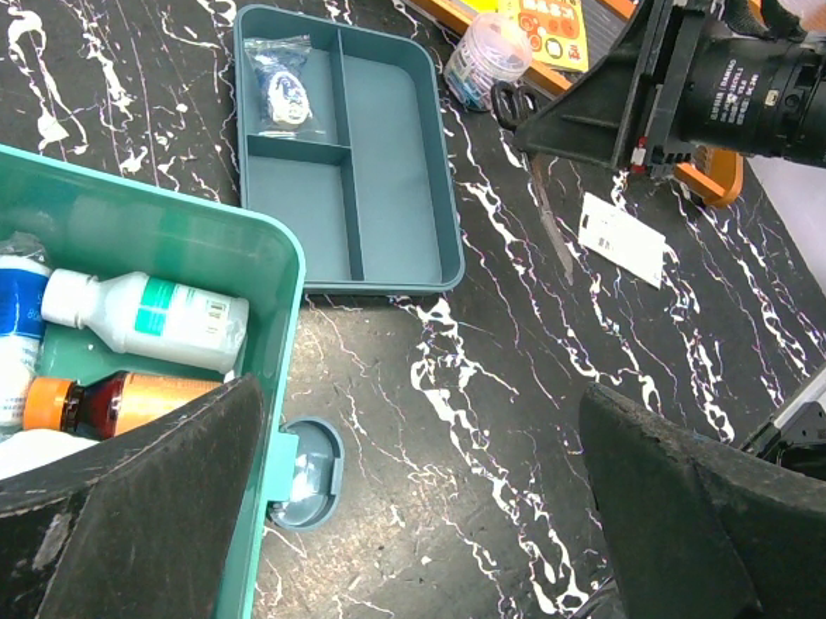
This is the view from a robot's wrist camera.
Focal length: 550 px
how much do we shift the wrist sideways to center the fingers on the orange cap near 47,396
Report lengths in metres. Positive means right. -0.180
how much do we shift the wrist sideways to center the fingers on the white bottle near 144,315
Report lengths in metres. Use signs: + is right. -0.145
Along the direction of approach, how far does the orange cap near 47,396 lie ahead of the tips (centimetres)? 6.0
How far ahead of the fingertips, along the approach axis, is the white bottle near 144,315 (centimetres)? 10.5
